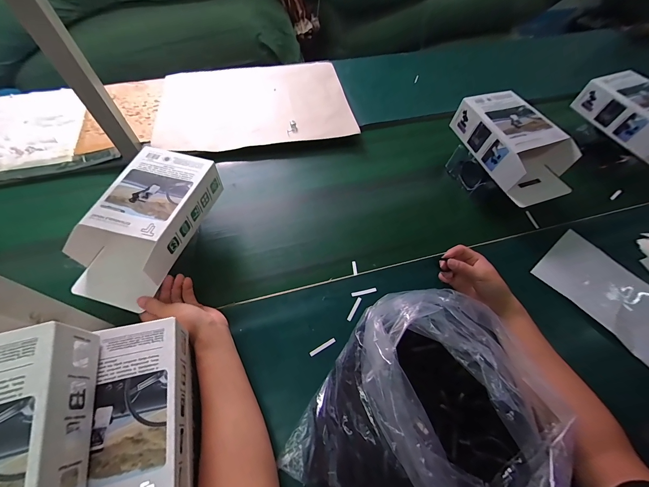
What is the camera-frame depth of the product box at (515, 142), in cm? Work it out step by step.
Edge pixels: (471, 96), (565, 195)
Real size parallel to the image plane ≈ 29.1 cm
Size in pixels = √((565 − 471)² + (195 − 96)²) = 137 px
Focal length ≈ 280 px
Distance from the camera = focal length × real size / size in pixels = 280 × 29.1 / 137 = 59.5 cm
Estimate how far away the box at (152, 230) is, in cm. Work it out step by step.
Edge pixels: (186, 154), (90, 299)
Real size parallel to the image plane ≈ 28.2 cm
Size in pixels = √((186 − 90)² + (299 − 154)²) = 174 px
Distance from the camera = focal length × real size / size in pixels = 280 × 28.2 / 174 = 45.4 cm
